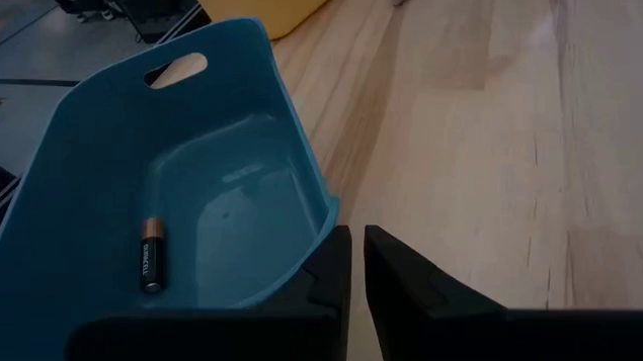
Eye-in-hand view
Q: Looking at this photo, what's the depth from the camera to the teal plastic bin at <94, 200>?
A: 20.6 centimetres.
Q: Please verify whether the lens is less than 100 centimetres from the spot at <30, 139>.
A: Nope.
